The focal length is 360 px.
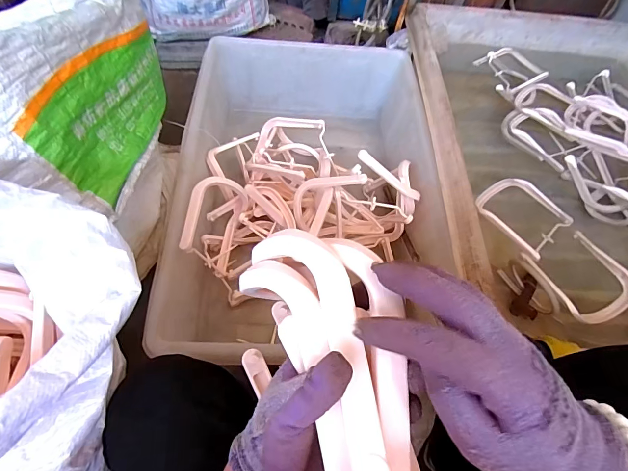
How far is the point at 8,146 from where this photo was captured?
0.44 metres

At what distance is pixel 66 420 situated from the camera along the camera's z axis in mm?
288

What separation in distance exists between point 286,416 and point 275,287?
8.9cm

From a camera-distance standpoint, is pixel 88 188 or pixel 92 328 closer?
pixel 92 328

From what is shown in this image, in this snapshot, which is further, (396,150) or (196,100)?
(396,150)

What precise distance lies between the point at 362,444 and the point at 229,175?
0.88 m

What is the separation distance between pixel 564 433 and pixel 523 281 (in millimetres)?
755

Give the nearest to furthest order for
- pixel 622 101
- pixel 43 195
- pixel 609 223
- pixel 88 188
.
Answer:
pixel 43 195 < pixel 88 188 < pixel 609 223 < pixel 622 101

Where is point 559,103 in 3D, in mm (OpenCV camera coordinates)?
(768, -416, 1156)

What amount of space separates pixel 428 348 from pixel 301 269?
0.344ft

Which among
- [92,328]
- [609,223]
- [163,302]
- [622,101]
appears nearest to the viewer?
[92,328]

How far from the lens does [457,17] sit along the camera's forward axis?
1170 mm

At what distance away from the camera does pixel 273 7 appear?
1.34 metres

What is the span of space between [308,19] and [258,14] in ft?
0.68

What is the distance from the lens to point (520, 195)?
3.001 feet

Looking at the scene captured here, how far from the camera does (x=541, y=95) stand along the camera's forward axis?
1185mm

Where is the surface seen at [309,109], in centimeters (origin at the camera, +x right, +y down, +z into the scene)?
(-1.5, -42.0, 119.9)

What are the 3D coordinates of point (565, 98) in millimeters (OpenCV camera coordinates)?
(781, -425, 1145)

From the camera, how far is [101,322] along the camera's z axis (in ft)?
0.92

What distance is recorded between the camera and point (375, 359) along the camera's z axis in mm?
238

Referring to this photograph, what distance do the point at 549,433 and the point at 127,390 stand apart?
36.7cm

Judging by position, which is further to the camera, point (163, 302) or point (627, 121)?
point (627, 121)

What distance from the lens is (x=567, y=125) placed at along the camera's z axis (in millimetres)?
1068
